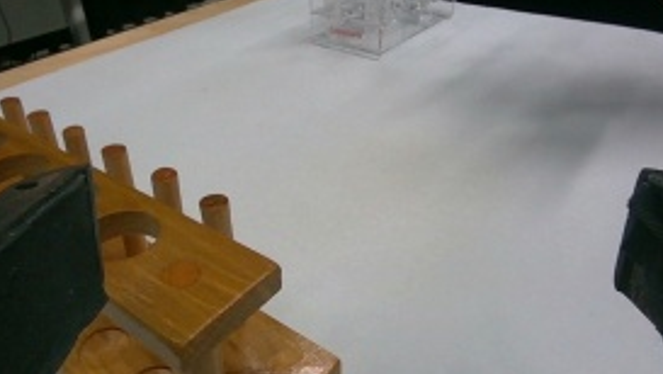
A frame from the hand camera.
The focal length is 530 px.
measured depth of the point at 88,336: 20.7 cm
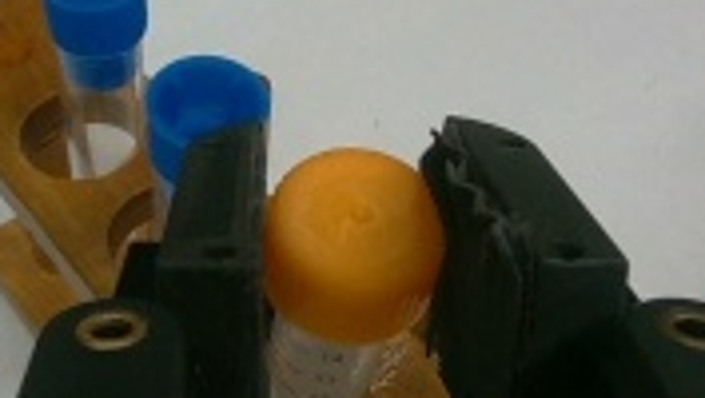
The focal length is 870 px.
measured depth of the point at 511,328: 7.7 cm
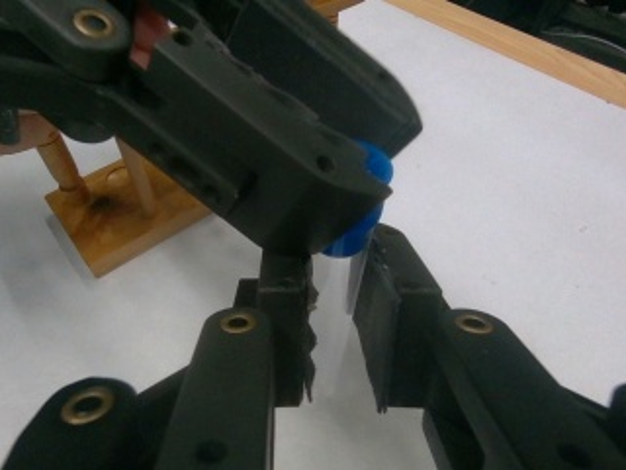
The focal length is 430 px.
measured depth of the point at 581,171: 30.9 cm
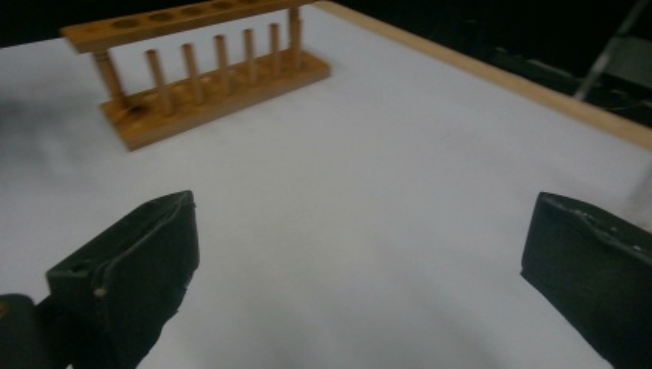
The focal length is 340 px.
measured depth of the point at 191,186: 26.4 cm
